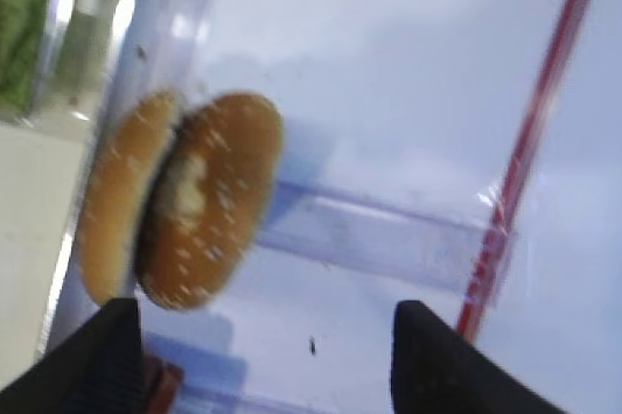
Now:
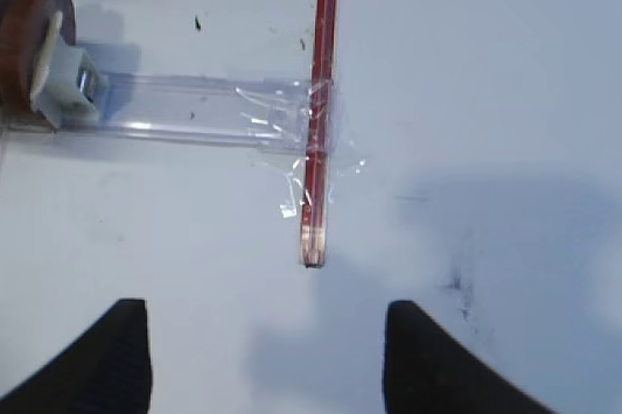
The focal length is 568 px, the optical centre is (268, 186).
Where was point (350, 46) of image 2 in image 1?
out of view
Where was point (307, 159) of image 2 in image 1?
out of view
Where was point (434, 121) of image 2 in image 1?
out of view
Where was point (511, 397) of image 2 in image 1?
on the gripper
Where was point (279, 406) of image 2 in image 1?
out of view
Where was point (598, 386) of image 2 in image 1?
out of view
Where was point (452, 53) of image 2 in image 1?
out of view
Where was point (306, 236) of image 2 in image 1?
out of view
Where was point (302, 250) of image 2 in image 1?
out of view
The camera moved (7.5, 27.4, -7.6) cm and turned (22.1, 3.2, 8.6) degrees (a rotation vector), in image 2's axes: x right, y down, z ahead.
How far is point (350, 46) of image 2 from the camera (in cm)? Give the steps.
Match in image 1: out of view, so can't triangulate
Estimated depth: about 30.3 cm
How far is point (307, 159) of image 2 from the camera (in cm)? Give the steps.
Match in image 1: out of view, so can't triangulate
Estimated depth: about 28.5 cm
